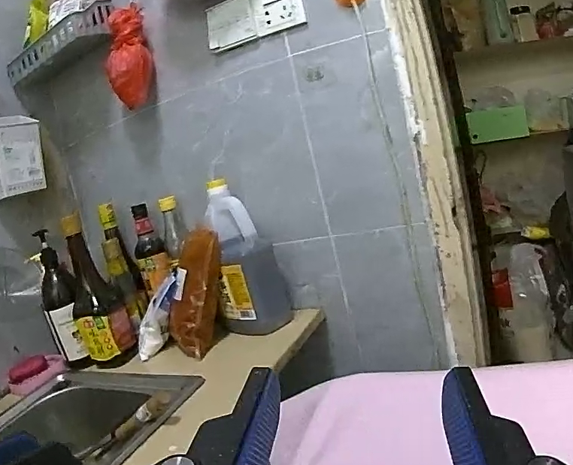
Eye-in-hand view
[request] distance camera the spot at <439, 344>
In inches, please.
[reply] 28.5 inches
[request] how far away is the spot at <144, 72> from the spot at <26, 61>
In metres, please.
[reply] 0.297 metres
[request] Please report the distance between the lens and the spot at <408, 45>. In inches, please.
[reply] 25.1 inches
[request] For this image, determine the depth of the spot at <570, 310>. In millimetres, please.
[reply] 1447 millimetres
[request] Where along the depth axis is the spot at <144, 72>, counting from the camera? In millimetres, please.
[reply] 767 millimetres
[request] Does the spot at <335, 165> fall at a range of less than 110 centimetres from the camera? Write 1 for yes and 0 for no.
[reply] 1
